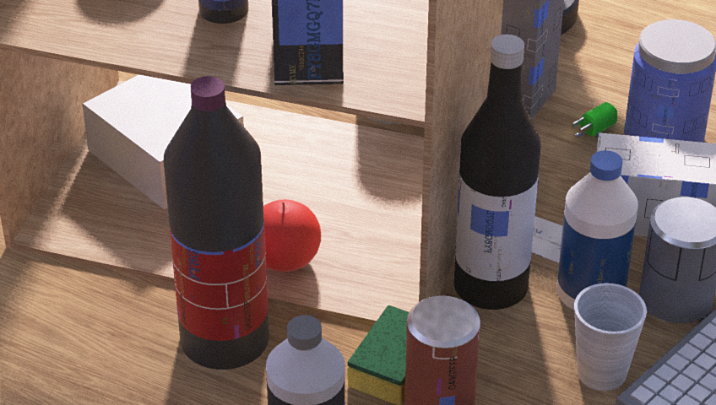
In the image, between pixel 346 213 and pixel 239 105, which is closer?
pixel 346 213

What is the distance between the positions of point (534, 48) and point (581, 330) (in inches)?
16.04

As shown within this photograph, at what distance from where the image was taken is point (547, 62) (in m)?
1.989

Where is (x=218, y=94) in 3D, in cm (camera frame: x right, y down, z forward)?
(-12.1, -9.4, 153.5)

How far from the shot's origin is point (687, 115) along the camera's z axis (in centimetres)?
190.6

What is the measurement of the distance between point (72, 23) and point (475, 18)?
0.384m

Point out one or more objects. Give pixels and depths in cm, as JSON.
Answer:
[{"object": "bottle", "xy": [306, 367], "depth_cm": 154.3}, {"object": "plug", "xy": [597, 120], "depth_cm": 197.0}]

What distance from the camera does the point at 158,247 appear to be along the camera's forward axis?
6.023 feet

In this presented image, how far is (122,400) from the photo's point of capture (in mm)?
1685

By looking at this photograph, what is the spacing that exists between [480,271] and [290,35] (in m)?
0.330

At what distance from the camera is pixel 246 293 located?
5.447 ft

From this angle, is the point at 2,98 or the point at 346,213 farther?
the point at 346,213

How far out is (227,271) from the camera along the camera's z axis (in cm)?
163.1

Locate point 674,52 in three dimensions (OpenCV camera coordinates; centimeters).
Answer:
(33.5, -15.9, 187.7)

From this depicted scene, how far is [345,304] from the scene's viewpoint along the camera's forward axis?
5.818ft

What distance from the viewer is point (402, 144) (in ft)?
6.441

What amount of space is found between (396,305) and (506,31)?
0.360 m

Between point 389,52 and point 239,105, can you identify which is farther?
point 239,105
